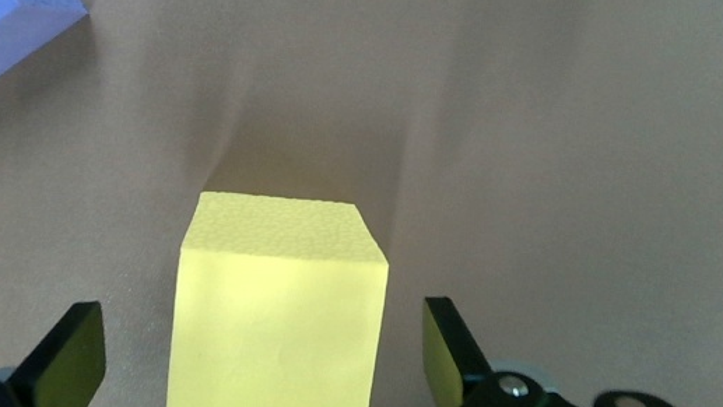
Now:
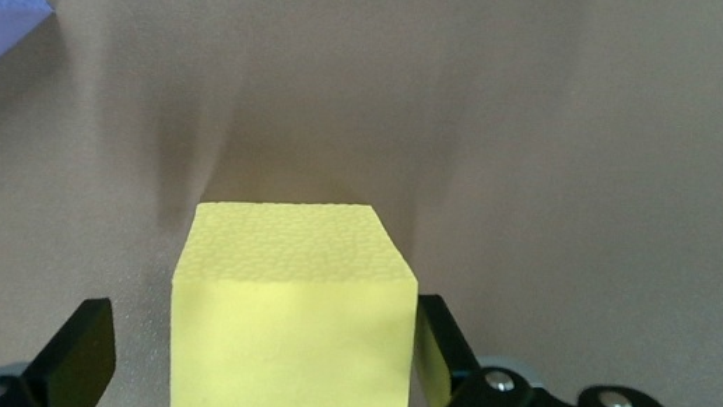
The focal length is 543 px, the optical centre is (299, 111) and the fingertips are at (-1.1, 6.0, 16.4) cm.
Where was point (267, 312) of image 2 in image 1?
[259, 283]
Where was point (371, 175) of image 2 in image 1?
[357, 177]
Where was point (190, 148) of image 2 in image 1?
[198, 142]
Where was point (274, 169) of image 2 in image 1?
[272, 167]
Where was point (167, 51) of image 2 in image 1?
[184, 55]
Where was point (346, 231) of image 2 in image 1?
[330, 222]
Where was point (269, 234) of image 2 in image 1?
[263, 220]
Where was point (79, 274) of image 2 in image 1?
[90, 248]
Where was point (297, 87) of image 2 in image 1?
[297, 94]
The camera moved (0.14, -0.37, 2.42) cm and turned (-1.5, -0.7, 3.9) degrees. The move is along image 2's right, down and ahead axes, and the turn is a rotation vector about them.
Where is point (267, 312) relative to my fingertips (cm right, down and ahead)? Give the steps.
In image 1: (259, 283)
Lens distortion: small
Corrected for the turn = (259, 283) rotated by (1.5, 0.7, -3.9) degrees = (277, 269)
Parallax in y = 269 - 312 = -43 px
Pixels from centre = 269 - 111 = 158 px
Depth = (focal length * move down - pixels from centre * move ahead) / parallax = (543 * (-0.37) - 158 * 2.42) / (-43) = (-200.91 - 382.36) / (-43) = -583.27 / (-43) = 13.6 cm
Right of the camera = (x - centre x) * depth / focal length = (267 - 299) * 13.6 / 543 = -0.8 cm
Down from the camera = (y - centre y) * depth / focal length = (312 - 111) * 13.6 / 543 = 5.0 cm
From the fingertips = (right, down, depth) - fingertips = (-0.8, 5.0, 13.6) - (-1.1, 6.0, 16.4) = (0.3, -1.0, -2.8) cm
Between the fingers? maybe
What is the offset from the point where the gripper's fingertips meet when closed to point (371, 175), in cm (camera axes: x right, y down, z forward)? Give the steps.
In image 1: (357, 177)
Lens distortion: small
Corrected for the turn = (357, 177) rotated by (1.5, 0.7, -3.9) degrees = (367, 158)
Parallax in y = 158 - 175 = -17 px
Pixels from centre = 158 - 111 = 47 px
Depth = (focal length * move down - pixels from centre * move ahead) / parallax = (543 * (-0.37) - 47 * 2.42) / (-17) = (-200.91 - 113.74) / (-17) = -314.65 / (-17) = 18.5 cm
Right of the camera = (x - centre x) * depth / focal length = (371 - 299) * 18.5 / 543 = 2.5 cm
Down from the camera = (y - centre y) * depth / focal length = (175 - 111) * 18.5 / 543 = 2.2 cm
From the fingertips = (right, down, depth) - fingertips = (2.5, 2.2, 18.5) - (-1.1, 6.0, 16.4) = (3.6, -3.8, 2.1) cm
Between the fingers? no
